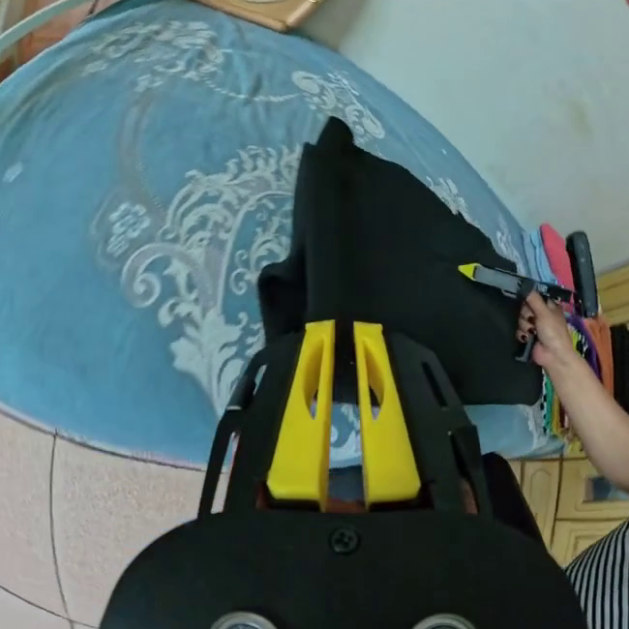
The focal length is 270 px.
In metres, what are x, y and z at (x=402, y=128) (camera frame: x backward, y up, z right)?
(-0.625, 0.520, 0.227)

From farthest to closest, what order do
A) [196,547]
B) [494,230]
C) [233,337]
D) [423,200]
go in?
[494,230], [423,200], [233,337], [196,547]

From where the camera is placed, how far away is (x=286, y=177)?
14.15 inches

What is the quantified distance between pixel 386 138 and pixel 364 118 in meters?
0.072

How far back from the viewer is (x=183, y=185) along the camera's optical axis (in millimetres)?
275

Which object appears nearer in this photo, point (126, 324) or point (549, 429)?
point (126, 324)

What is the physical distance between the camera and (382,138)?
0.548m

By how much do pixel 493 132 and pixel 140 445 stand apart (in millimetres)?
1239

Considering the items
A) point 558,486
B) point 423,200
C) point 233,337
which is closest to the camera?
point 233,337

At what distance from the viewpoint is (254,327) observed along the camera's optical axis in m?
0.270

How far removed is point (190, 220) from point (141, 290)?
93mm

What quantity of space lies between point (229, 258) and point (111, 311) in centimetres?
12.9

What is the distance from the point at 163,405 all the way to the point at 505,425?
650 mm

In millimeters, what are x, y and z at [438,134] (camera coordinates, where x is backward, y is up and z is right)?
(-772, 642, 417)

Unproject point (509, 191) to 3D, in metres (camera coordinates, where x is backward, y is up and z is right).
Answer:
(-0.940, 0.572, 0.849)

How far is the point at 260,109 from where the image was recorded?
1.237 feet

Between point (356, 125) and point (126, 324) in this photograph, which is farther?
point (356, 125)

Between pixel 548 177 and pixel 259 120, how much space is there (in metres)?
1.209

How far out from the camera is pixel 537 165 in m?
0.784

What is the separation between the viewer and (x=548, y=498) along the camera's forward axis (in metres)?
1.045

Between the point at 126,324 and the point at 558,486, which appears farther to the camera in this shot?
the point at 558,486

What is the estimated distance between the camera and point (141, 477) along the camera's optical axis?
0.574m

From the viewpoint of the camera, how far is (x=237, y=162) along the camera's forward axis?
323 millimetres
